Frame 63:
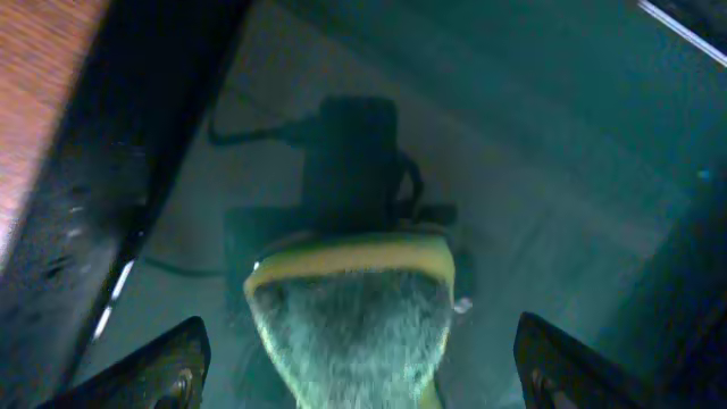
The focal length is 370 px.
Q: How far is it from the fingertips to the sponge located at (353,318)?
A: 0.5 cm
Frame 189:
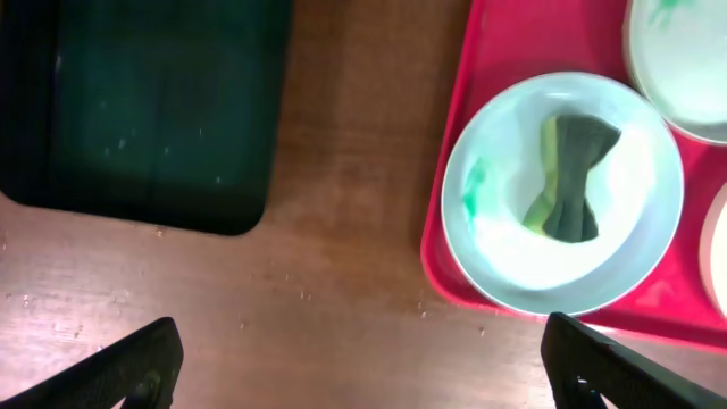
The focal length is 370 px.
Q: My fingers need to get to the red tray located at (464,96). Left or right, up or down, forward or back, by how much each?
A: right: 7.9 cm / up: 2.2 cm / forward: 23.0 cm
